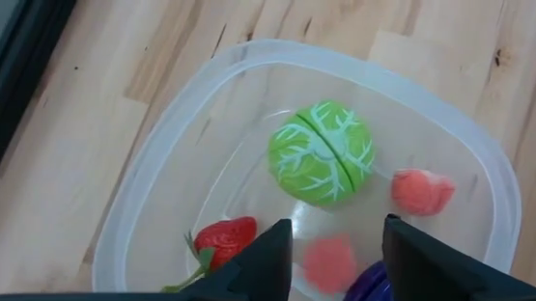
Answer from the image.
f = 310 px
**Question:** Seen from the camera, does reaching the green cabbage from its left put the hand between the strawberry at (224, 237) and the green cabbage?
A) yes
B) no
**Answer:** A

**Question:** If the image were mirrored left-to-right, which side would the green cabbage be on relative to the strawberry at (224, 237), left or right?
A) right
B) left
**Answer:** B

**Question:** A horizontal line sweeps down the photo from the top edge. Which of the green cabbage or the strawberry at (224, 237) does it touch first?
A) the strawberry
B) the green cabbage
**Answer:** B

**Question:** If the picture loses rows of pixels from its bottom, does the green cabbage outlast the strawberry at (224, 237)?
A) no
B) yes
**Answer:** B

